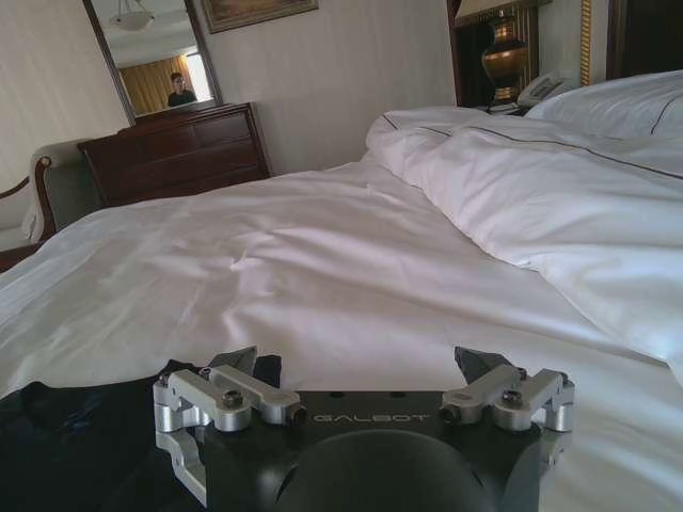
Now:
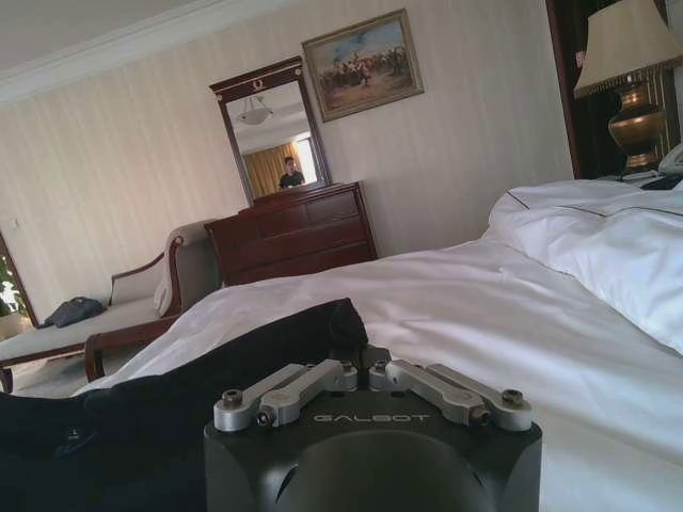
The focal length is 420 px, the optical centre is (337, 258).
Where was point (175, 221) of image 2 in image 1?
[39, 139]
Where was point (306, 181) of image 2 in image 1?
[198, 101]
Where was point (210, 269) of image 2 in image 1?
[88, 194]
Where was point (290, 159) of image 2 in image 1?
[179, 75]
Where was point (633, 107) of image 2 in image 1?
[503, 41]
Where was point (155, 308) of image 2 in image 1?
[25, 238]
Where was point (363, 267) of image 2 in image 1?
[245, 186]
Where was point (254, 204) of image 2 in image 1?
[136, 123]
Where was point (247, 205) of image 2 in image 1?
[127, 124]
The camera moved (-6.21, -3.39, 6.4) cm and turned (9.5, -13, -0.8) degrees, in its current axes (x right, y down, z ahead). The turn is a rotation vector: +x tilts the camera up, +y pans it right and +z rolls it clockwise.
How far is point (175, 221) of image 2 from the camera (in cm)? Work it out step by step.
Match in image 1: (39, 139)
Lens distortion: small
With the camera's turn undone = (39, 139) rotated by (-9.5, 13, 0.8) degrees = (172, 218)
Disparity in x = 172 - 175 = -3 px, too small to triangulate
Estimated depth ≈ 354.9 cm
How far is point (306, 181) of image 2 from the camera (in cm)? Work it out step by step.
Match in image 1: (198, 101)
Lens distortion: small
With the camera's turn undone = (198, 101) rotated by (-9.5, 13, 0.8) degrees = (303, 181)
Disparity in x = 303 - 306 = -3 px, too small to triangulate
Estimated depth ≈ 333.0 cm
